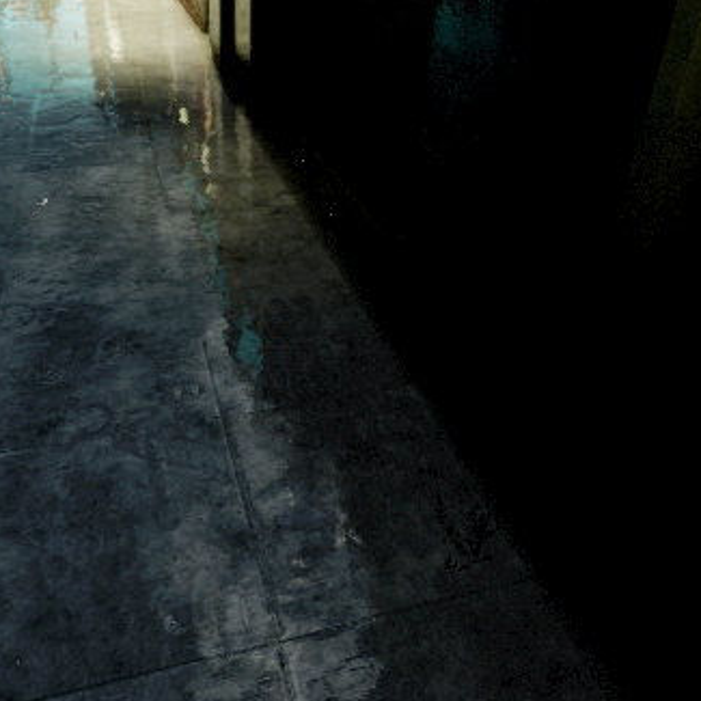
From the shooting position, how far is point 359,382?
4.08 m

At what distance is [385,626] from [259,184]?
4296 millimetres

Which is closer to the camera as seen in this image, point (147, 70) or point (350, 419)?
point (350, 419)

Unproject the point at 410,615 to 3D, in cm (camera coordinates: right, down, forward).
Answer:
(22, 102, 299)

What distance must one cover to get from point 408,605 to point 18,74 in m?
8.84

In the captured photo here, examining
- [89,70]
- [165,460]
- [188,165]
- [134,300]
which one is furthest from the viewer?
[89,70]

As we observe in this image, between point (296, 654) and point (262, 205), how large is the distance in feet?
12.8

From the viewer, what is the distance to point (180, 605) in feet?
9.56

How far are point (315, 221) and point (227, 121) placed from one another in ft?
8.78

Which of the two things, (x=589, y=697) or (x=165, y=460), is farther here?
(x=165, y=460)

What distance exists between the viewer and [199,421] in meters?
3.72

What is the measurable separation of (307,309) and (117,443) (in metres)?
1.59

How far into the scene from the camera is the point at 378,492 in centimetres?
346

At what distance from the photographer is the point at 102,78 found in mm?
8712

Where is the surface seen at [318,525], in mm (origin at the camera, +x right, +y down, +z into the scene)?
(-166, 758, 3281)

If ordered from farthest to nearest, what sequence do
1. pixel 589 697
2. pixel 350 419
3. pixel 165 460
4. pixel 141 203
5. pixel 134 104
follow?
1. pixel 134 104
2. pixel 141 203
3. pixel 350 419
4. pixel 165 460
5. pixel 589 697

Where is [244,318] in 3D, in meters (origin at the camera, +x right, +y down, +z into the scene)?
(-0.71, -0.23, 4.50)

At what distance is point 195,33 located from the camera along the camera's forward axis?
11229 millimetres

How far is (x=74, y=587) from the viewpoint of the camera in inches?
115

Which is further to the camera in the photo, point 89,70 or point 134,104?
point 89,70

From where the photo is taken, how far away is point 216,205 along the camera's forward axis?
5794 mm

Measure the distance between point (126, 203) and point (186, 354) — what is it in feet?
7.34

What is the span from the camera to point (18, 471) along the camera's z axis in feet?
11.0
